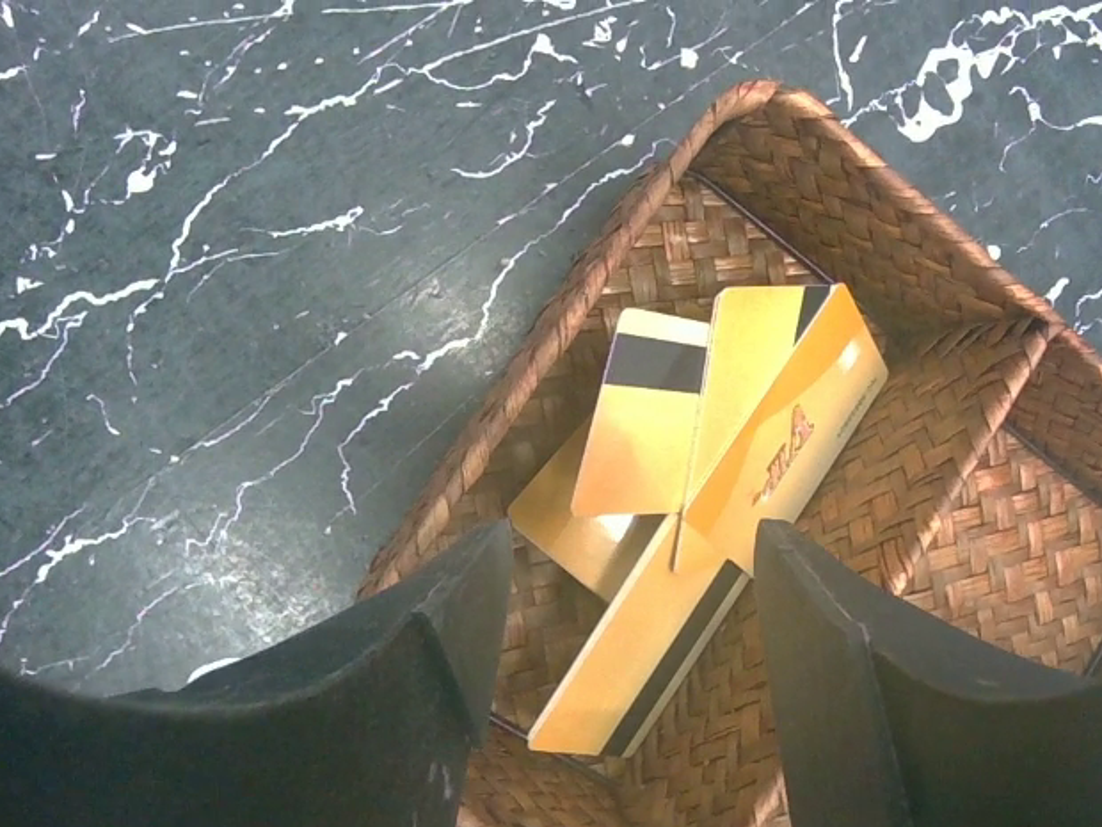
A ruler laid along the golden-yellow credit card at <631, 475> would read about 5.3 cm.
Along the camera's viewing axis, the woven basket at <1019, 502> is 29.9 cm out.
